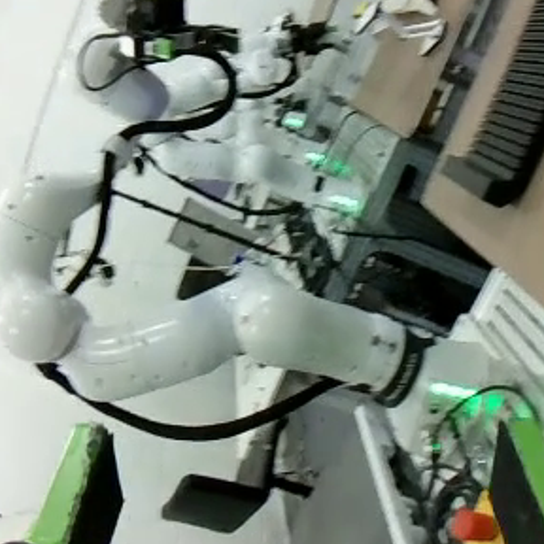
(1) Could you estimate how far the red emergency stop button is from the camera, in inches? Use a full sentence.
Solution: The distance from the camera to the red emergency stop button is 28.4 inches.
